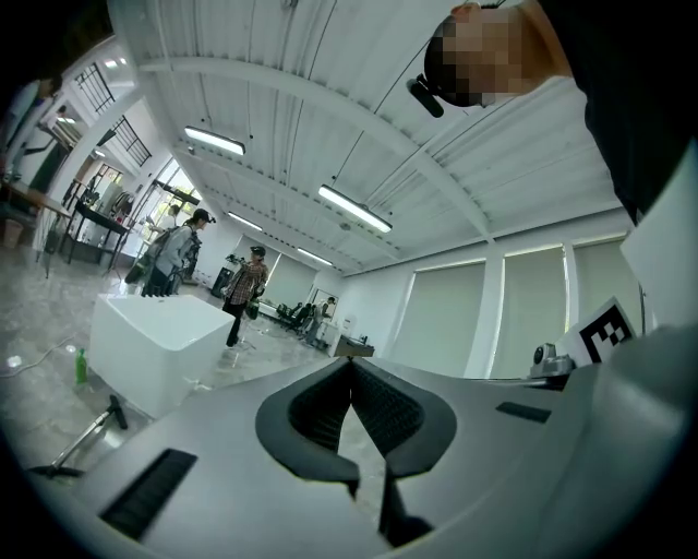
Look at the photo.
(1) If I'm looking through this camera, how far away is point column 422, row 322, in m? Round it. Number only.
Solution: 2.69
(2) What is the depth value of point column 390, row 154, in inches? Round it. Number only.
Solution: 62
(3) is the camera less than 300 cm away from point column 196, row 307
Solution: yes
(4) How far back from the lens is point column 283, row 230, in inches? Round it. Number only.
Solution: 175
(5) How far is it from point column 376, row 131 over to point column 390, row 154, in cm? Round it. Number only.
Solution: 42
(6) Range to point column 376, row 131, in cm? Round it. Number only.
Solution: 121
